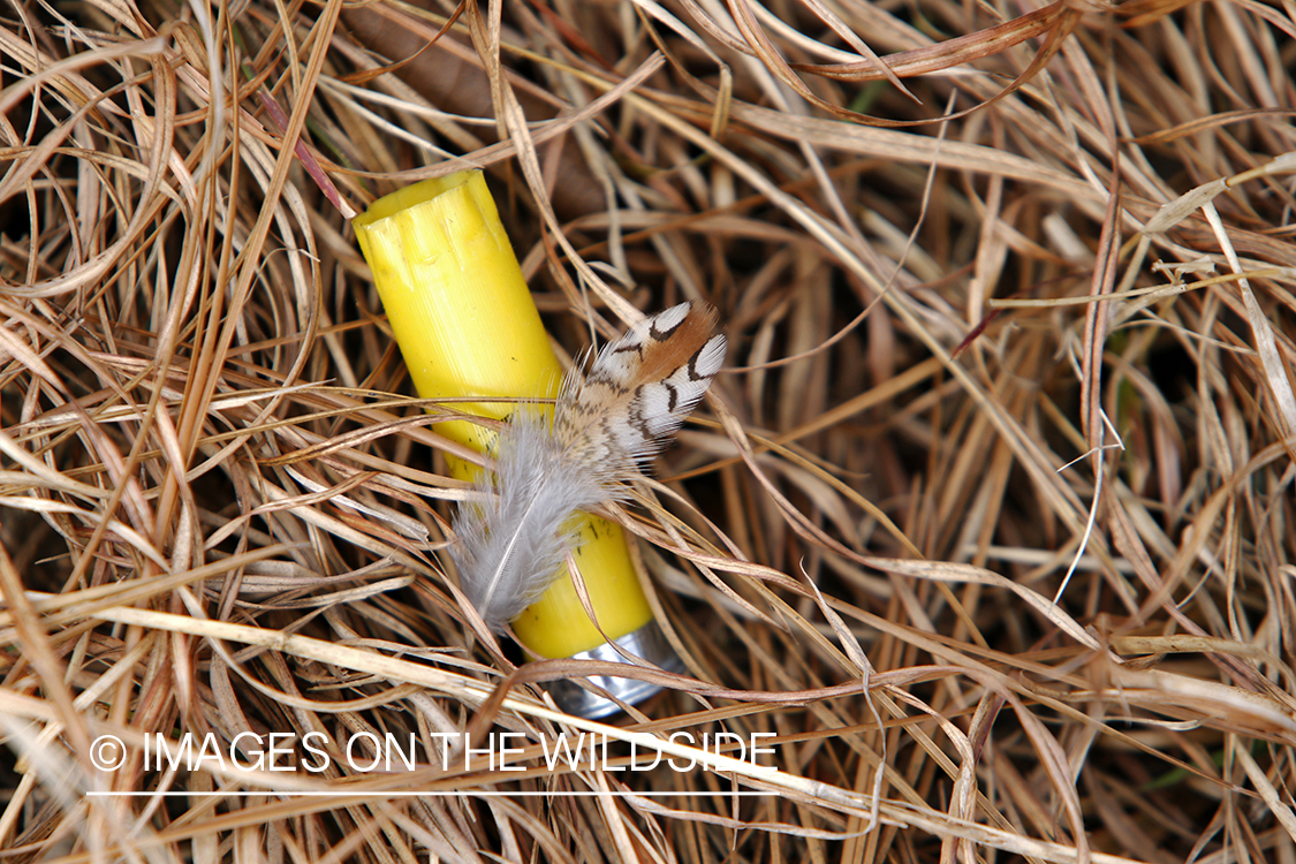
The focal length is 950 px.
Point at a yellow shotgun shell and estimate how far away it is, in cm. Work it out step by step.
Location: (490, 357)
Edge pixels: (408, 187), (603, 642)
Apparent size = √((603 − 408)² + (642 − 187)²) = 495 px
True size ≈ 6.1 cm
Depth = focal length × true size ÷ apparent size = 950 × 6.1 ÷ 495 = 11.7 cm
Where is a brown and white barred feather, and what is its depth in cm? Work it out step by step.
Location: (580, 456)
Edge pixels: (465, 593), (704, 305)
Apparent size = √((704 − 465)² + (593 − 305)²) = 374 px
True size ≈ 4.5 cm
Depth = focal length × true size ÷ apparent size = 950 × 4.5 ÷ 374 = 11.4 cm
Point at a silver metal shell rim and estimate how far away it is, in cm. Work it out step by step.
Location: (618, 686)
Edge pixels: (561, 709), (669, 643)
Apparent size = √((669 − 561)² + (709 − 643)²) = 127 px
True size ≈ 1.6 cm
Depth = focal length × true size ÷ apparent size = 950 × 1.6 ÷ 127 = 12.0 cm
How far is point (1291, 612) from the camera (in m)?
0.12
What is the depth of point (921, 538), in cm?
14.4
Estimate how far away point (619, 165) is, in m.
0.14
